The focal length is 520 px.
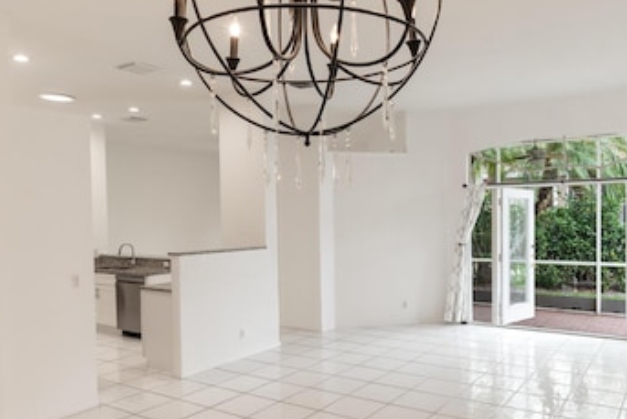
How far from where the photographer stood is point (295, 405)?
4.28m

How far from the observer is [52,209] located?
419cm

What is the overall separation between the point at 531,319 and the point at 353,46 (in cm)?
706

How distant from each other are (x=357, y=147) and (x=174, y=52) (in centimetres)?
351

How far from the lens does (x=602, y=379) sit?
466 cm

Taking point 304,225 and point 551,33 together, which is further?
point 304,225

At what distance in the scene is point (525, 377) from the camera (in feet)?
15.8

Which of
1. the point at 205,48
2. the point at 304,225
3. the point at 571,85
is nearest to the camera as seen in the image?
the point at 205,48

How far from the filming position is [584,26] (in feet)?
13.5

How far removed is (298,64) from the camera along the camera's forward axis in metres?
5.21

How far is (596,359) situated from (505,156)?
3.01m

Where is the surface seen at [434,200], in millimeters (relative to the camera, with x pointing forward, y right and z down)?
(7417, 1792, -119)

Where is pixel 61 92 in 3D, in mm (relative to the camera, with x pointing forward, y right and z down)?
(6392, -2913, -1348)

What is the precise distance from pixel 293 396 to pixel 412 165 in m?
3.97

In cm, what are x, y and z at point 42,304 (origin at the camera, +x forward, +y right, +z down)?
(412, -205, 74)

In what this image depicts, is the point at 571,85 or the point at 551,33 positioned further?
the point at 571,85

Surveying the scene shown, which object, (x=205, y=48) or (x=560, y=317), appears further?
(x=560, y=317)

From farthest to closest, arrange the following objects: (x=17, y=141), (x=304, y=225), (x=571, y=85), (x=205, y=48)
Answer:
(x=304, y=225) → (x=571, y=85) → (x=205, y=48) → (x=17, y=141)

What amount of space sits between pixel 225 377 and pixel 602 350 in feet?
14.1

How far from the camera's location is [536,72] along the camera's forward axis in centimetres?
539

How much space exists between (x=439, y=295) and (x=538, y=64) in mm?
3639

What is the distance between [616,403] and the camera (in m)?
4.04

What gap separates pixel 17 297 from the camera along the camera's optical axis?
3.98 meters
